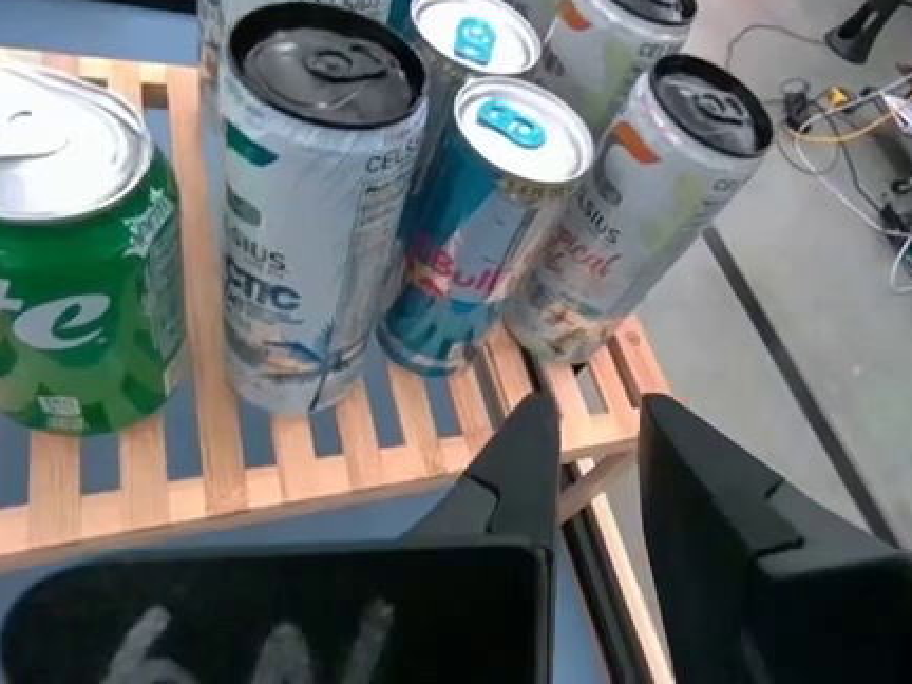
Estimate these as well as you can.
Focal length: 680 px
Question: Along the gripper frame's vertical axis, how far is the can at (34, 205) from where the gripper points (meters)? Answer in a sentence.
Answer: The up/down offset of the can at (34, 205) from the tool axis, in the gripper's own frame, is 0.021 m up.

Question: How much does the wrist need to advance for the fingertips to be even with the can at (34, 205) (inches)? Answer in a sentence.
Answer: To be level with the can at (34, 205), the gripper must still advance 2.6 in.

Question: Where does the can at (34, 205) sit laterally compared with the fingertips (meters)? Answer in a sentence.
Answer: The lateral offset of the can at (34, 205) from the gripper fingertips is 0.137 m to the left.

